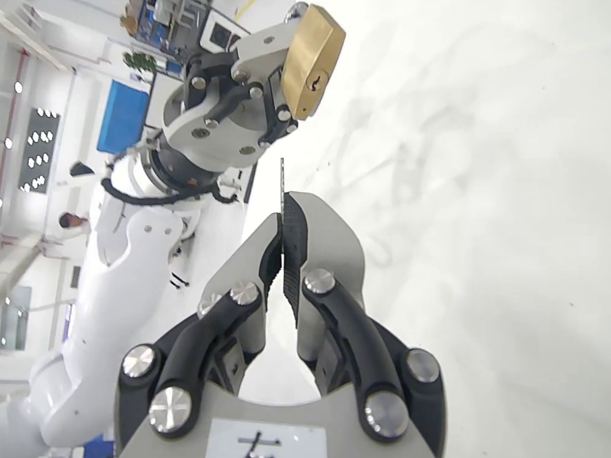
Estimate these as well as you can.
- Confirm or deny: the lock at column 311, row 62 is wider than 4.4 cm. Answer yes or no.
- no
